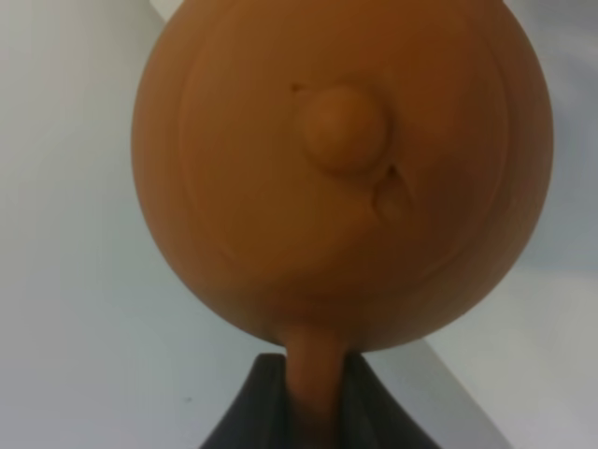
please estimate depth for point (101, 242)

10.4 inches

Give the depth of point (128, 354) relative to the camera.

10.7 inches

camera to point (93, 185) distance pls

10.2 inches

